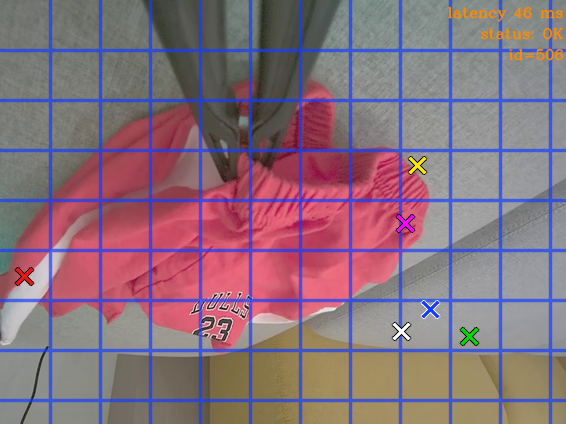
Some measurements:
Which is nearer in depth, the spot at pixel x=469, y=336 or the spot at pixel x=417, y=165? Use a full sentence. Between the spot at pixel x=469, y=336 and the spot at pixel x=417, y=165, the one more in the foreground is the spot at pixel x=417, y=165.
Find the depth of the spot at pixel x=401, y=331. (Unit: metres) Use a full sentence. The camera sees the spot at pixel x=401, y=331 at a depth of 0.613 metres.
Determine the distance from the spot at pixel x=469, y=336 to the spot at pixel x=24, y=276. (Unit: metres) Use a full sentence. The spot at pixel x=24, y=276 lies at a distance from the spot at pixel x=469, y=336 of about 0.831 metres.
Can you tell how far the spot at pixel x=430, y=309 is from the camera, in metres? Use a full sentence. The spot at pixel x=430, y=309 appears at a camera distance of 0.539 metres.
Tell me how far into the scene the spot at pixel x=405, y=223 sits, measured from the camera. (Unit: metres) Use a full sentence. The distance from the camera to the spot at pixel x=405, y=223 is 0.161 metres.
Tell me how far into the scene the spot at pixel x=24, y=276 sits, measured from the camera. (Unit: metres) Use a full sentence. Along the camera's viewing axis, the spot at pixel x=24, y=276 is 0.164 metres out.
